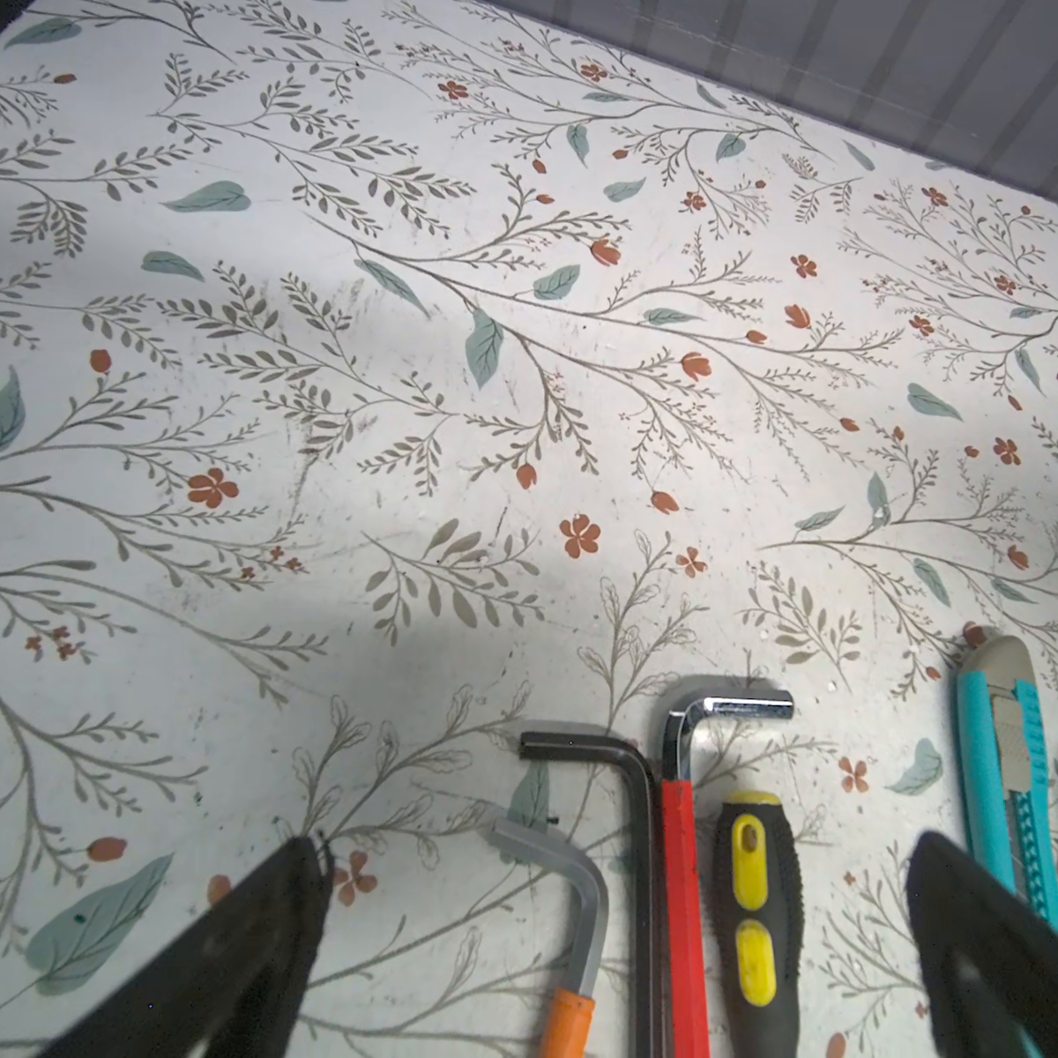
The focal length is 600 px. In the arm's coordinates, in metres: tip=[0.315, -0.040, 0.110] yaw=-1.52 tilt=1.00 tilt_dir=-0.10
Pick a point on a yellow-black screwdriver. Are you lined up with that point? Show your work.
Yellow-black screwdriver: at (756, 906)
Spot straight below the gripper: (536, 882)
Offset right in the image ≈ 0.061 m
Offset up in the image ≈ -0.006 m
Image right, in the arm's axes = (cos(yaw), sin(yaw)) = (cos(-1.52), sin(-1.52)) = (0.051, -0.999)
Image up, in the arm's axes = (-sin(yaw), cos(yaw)) = (0.999, 0.051)
Move = offset right × image right + offset up × image up = 0.061 × (0.051, -0.999) + (-0.006) × (0.999, 0.051) = (-0.003, -0.061) m
Goal = tip + move = (0.315, -0.040) + (-0.003, -0.061) = (0.312, -0.101) m
Length of the move = √((-0.003)² + (-0.061)²) = 0.061 m
Lined up (within 0.02 m)? 0.061 ≥ 0.02, so no
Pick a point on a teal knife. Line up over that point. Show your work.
Teal knife: at (1003, 761)
Spot straight below the gripper: (536, 882)
Offset right in the image ≈ 0.169 m
Offset up in the image ≈ 0.034 m
Image right, in the arm's axes = (cos(yaw), sin(yaw)) = (cos(-1.52), sin(-1.52)) = (0.051, -0.999)
Image up, in the arm's axes = (-sin(yaw), cos(yaw)) = (0.999, 0.051)
Move = offset right × image right + offset up × image up = 0.169 × (0.051, -0.999) + 0.034 × (0.999, 0.051) = (0.043, -0.167) m
Goal = tip + move = (0.315, -0.040) + (0.043, -0.167) = (0.358, -0.207) m
Length of the move = √(0.043² + (-0.167)²) = 0.172 m
Lined up already (within 0.02 m)? 0.172 ≥ 0.02, so no
